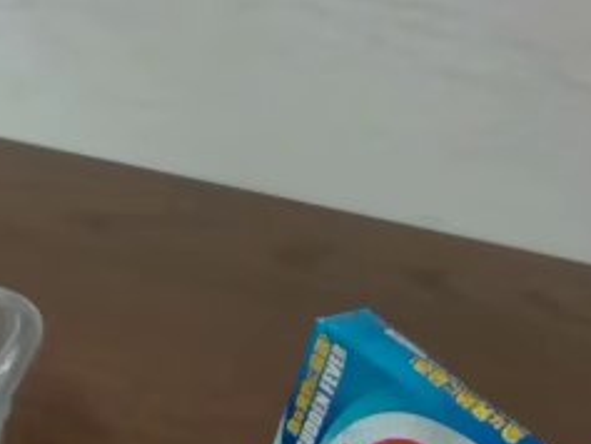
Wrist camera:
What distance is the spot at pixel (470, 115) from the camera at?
23.3 inches
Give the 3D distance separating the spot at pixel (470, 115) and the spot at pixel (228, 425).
12.2 inches
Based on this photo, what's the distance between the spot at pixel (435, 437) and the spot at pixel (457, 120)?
14.7 inches
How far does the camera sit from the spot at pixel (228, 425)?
14.7 inches
